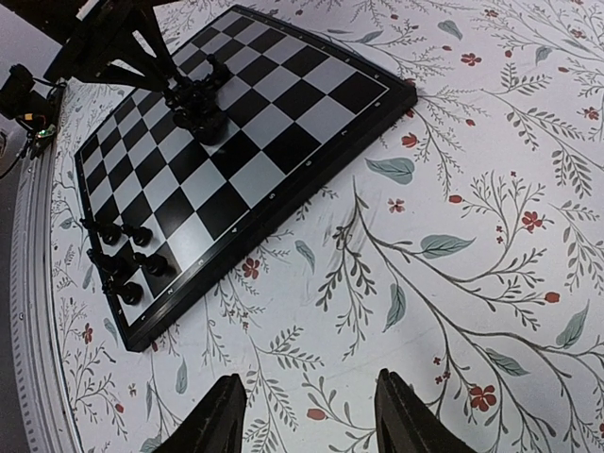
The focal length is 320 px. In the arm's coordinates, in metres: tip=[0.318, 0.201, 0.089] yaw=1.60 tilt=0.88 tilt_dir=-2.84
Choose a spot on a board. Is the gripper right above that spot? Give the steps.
Board: at (283, 123)
Going straight down, the gripper lands at: (353, 371)
Gap right in the picture: about -0.036 m
Gap up in the picture: about 0.168 m
Picture right, in the arm's axes = (cos(yaw), sin(yaw)) = (cos(1.60), sin(1.60)) = (-0.029, 1.000)
Picture up, in the arm's axes = (-sin(yaw), cos(yaw)) = (-1.000, -0.029)
Move = gap right * picture right + gap up * picture up = -0.036 * (-0.029, 1.000) + 0.168 * (-1.000, -0.029) = (-0.167, -0.041) m
Target = tip + move = (0.318, 0.201) + (-0.167, -0.041) = (0.151, 0.160) m
Length of the move = sqrt((-0.167)^2 + (-0.041)^2) = 0.172 m
Lined up (within 0.02 m)? 0.172 >= 0.02, so no
